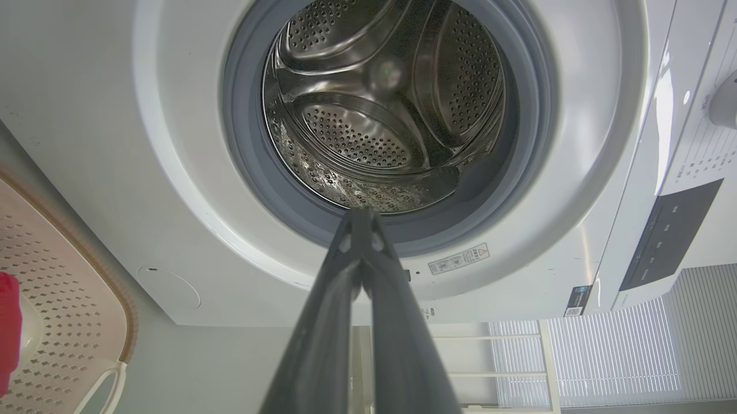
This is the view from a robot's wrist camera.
Query: Let me know the depth of the spot at pixel (220,104). Report lengths in meters. Leave out the unit.
Result: 0.304
Query: The spot at pixel (596,98) is less than 0.6 m from camera, true? Yes or no?
Result: Yes.
Query: Quick one: the spot at pixel (523,153) or the spot at pixel (657,282), which is farther out from the camera?
Result: spot at pixel (657,282)
Query: Could you estimate how far the spot at pixel (280,218) is from the camera, in meters? Leave out the unit.
Result: 0.375
Query: How far is the spot at pixel (657,282) away from the spot at pixel (523,153), in meters? Leave out the unit.
Result: 0.295
Query: Determine whether the spot at pixel (440,245) is positioned at a distance of less than 0.6 m from the camera. Yes or no?
Result: Yes.
Query: What distance separates the spot at pixel (605,110) from the camera, in meters? Leave out the unit.
Result: 0.260
